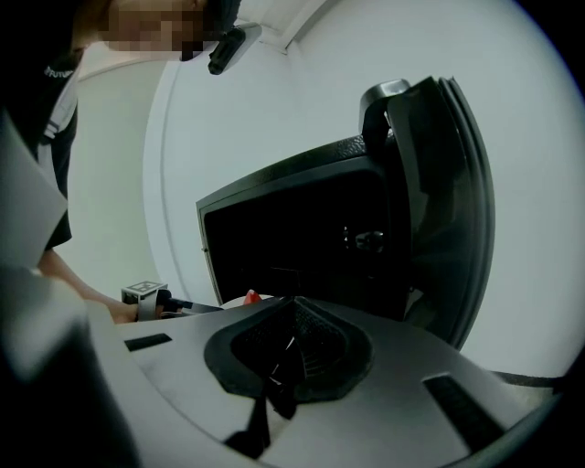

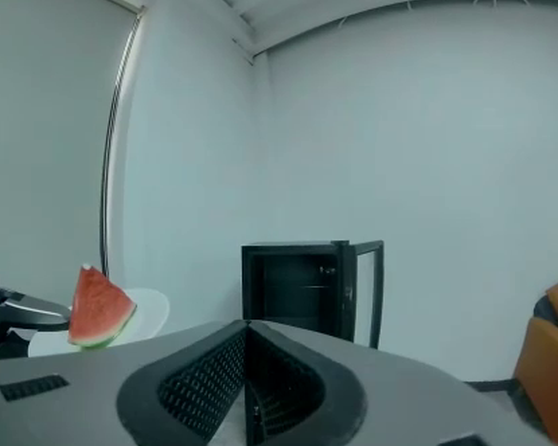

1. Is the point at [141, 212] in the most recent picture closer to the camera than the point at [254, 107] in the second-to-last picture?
no
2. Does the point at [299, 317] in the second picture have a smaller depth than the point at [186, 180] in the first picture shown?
no
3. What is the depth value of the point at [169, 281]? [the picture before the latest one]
470 millimetres
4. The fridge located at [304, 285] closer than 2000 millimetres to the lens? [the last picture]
yes
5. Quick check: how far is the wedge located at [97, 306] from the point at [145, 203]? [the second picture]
744 millimetres
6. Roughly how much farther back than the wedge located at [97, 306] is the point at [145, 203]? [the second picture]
610 millimetres
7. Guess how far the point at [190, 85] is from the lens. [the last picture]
952 millimetres
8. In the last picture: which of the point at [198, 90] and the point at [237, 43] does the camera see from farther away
the point at [237, 43]
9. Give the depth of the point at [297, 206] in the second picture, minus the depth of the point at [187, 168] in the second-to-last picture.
917 millimetres
